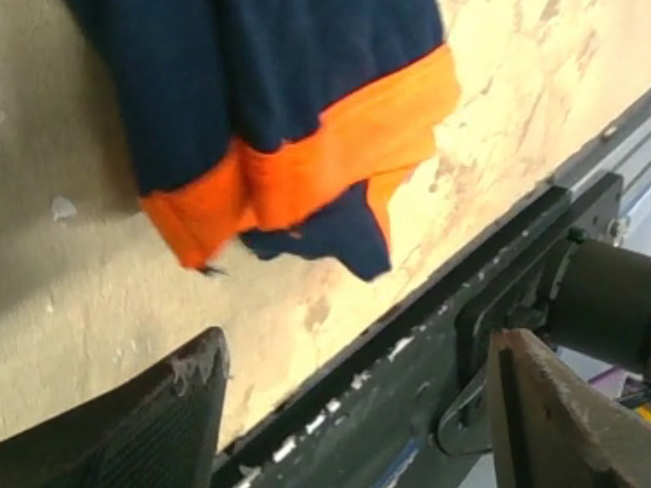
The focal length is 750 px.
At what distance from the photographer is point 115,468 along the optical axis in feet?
0.299

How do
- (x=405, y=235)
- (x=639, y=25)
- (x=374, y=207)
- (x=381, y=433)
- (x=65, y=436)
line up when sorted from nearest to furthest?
(x=65, y=436)
(x=374, y=207)
(x=405, y=235)
(x=381, y=433)
(x=639, y=25)

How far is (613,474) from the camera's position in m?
0.077

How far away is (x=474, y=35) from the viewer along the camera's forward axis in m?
0.278

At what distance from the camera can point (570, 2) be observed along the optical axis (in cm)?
34.1

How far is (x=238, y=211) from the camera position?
0.530 ft

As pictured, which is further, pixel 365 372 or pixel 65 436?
pixel 365 372

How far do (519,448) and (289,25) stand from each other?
0.091 meters

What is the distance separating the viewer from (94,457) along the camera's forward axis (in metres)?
0.088

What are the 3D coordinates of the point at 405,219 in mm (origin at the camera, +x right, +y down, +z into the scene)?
(31, -9, 279)

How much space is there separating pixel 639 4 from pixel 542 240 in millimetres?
167

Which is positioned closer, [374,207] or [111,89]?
[111,89]

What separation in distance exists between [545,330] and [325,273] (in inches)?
7.66

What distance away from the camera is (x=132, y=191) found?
174 mm

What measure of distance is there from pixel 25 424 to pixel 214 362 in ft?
0.204

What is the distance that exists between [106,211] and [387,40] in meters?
0.078

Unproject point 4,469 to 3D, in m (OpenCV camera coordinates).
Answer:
(-0.034, 0.024, 0.084)

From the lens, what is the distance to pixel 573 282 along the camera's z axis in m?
0.383

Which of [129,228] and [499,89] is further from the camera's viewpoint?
[499,89]

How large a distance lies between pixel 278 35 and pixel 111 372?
0.301 feet

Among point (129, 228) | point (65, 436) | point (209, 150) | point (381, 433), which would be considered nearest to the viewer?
point (65, 436)

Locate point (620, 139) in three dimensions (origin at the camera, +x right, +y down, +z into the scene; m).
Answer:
(0.196, -0.069, 0.473)

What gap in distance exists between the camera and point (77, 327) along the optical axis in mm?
174
